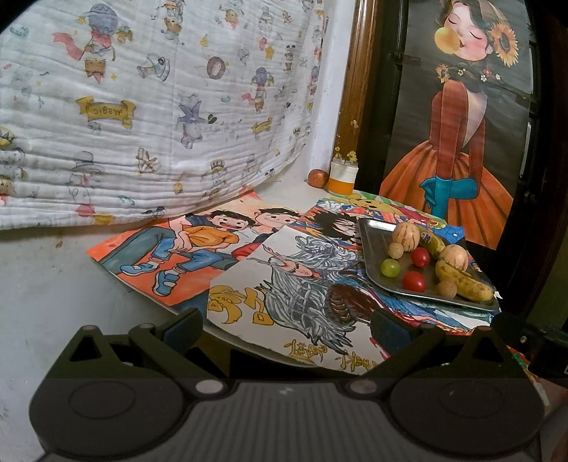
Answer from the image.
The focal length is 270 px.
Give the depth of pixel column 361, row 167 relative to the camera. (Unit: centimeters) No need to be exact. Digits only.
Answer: 104
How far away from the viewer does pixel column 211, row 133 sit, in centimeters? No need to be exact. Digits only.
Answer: 35
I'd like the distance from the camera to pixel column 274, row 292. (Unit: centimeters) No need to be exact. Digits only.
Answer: 25
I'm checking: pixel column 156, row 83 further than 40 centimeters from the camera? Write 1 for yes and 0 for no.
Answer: 0
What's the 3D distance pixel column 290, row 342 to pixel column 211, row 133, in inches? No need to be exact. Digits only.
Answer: 12
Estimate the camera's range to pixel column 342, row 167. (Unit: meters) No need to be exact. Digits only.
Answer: 0.75
